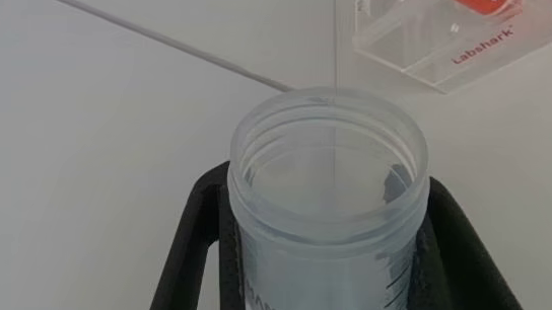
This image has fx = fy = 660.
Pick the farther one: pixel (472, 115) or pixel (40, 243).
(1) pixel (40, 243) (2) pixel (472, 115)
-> 2
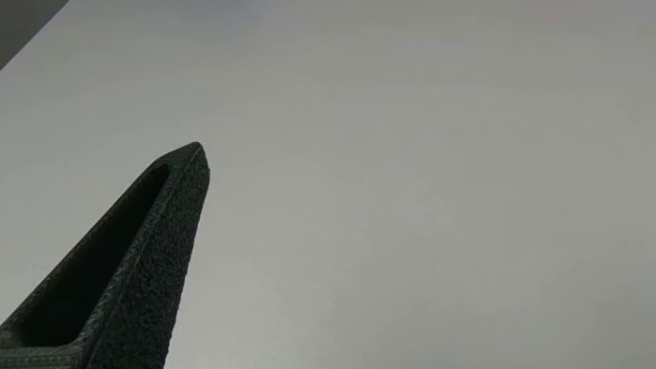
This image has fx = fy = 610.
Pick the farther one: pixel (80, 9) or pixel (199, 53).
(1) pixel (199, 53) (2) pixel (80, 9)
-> 2
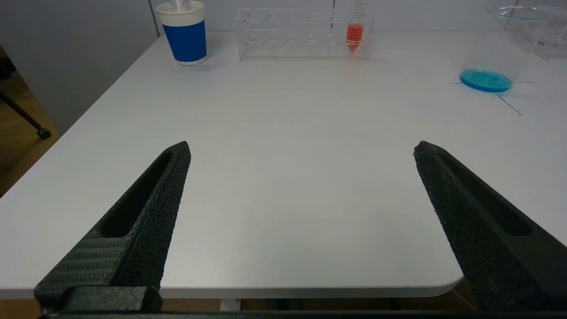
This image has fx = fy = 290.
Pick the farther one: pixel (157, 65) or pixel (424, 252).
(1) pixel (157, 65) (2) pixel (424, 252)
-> 1
